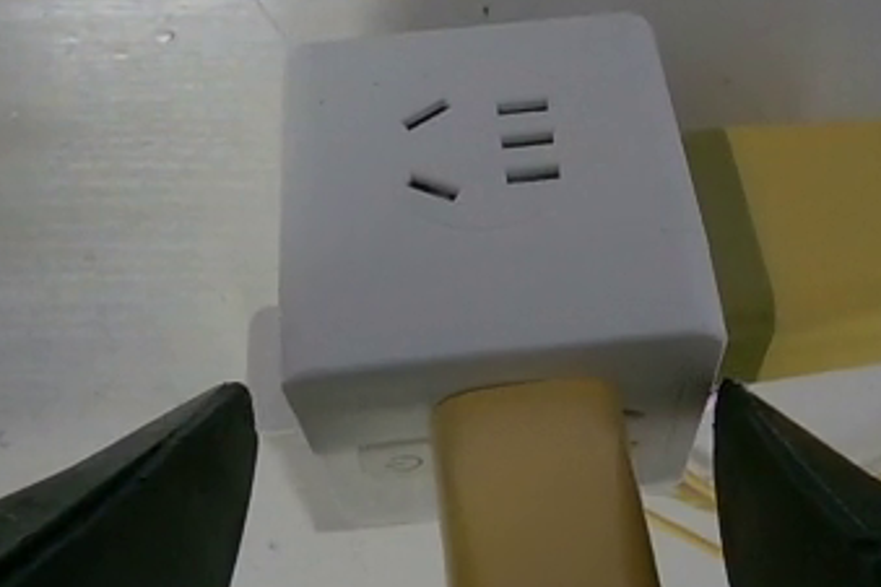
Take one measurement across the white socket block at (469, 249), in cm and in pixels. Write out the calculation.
Real size: about 5.8 cm
Edges: (281, 249), (705, 249)
Size in pixels = 705 - 281 = 424 px
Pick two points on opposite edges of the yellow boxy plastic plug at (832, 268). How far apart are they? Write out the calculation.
Real size: about 4.3 cm
Edges: (808, 127), (849, 367)
Size in pixels = sqrt((849 - 808)^2 + (367 - 127)^2) = 243 px
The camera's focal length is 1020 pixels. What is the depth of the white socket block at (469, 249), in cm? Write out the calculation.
Distance = focal length * real size / size in pixels = 1020 * 5.8 / 424 = 14.0 cm
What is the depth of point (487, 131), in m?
0.150
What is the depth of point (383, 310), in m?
0.133
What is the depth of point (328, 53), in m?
0.160
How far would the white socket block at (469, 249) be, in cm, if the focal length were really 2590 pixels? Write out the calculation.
Distance = focal length * real size / size in pixels = 2590 * 5.8 / 424 = 35.4 cm
